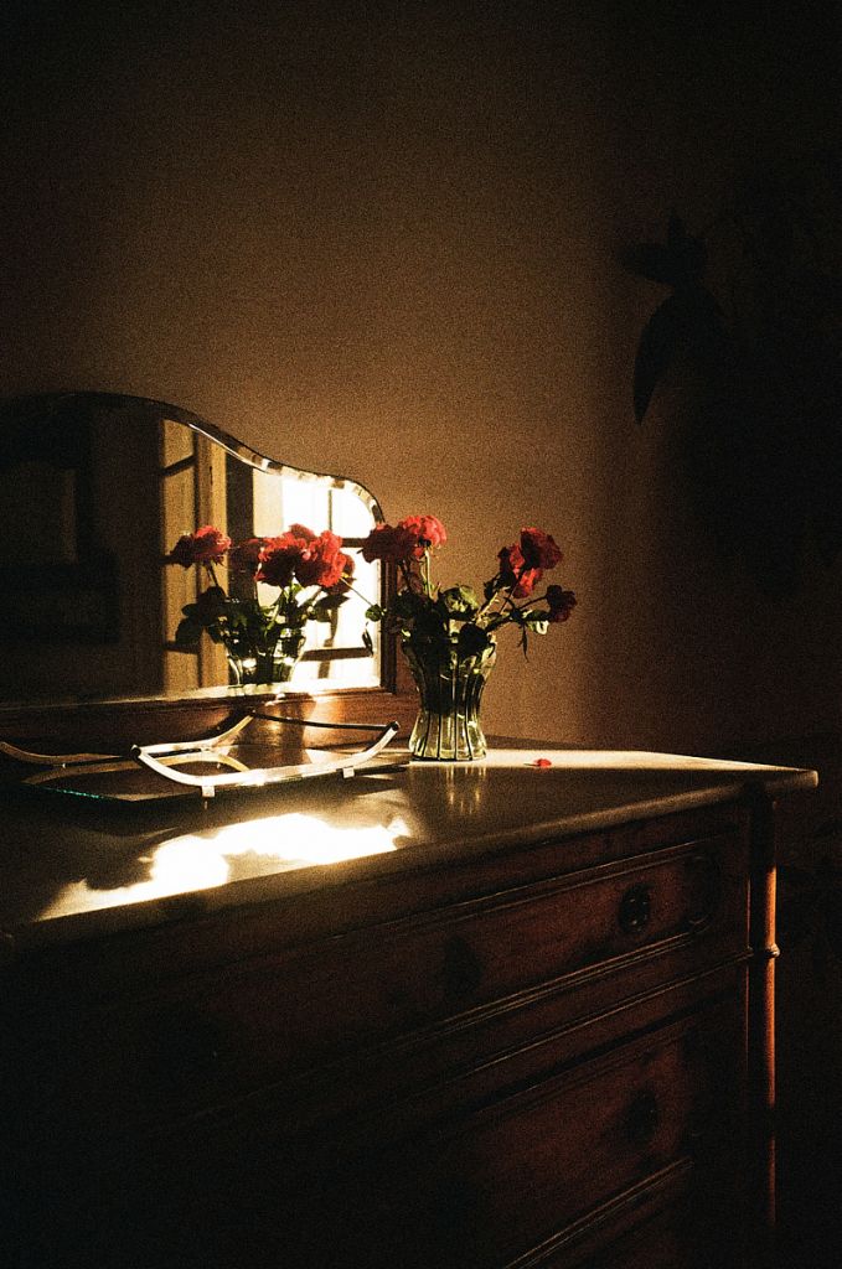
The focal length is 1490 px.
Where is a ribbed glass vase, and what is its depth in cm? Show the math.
Position in the image: (448, 697)
Endpoints: (444, 636), (452, 760)
Span in the image = √((452 − 444)² + (760 − 636)²) = 124 px
Real span ≈ 18.6 cm
Depth = focal length × real span / span in the image = 1490 × 18.6 / 124 = 223.5 cm
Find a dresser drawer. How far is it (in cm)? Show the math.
Position in the image: (398, 982)
Endpoints: (42, 1088), (743, 880)
Span in the image = √((743 − 42)² + (1088 − 880)²) = 731 px
Real span ≈ 81.3 cm
Depth = focal length × real span / span in the image = 1490 × 81.3 / 731 = 165.7 cm
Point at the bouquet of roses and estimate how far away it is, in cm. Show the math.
Position in the image: (464, 601)
Endpoints: (365, 559), (573, 604)
Span in the image = √((573 − 365)² + (604 − 559)²) = 213 px
Real span ≈ 32.0 cm
Depth = focal length × real span / span in the image = 1490 × 32.0 / 213 = 223.8 cm
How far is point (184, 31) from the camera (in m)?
2.285
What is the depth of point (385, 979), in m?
1.658
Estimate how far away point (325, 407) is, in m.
2.485
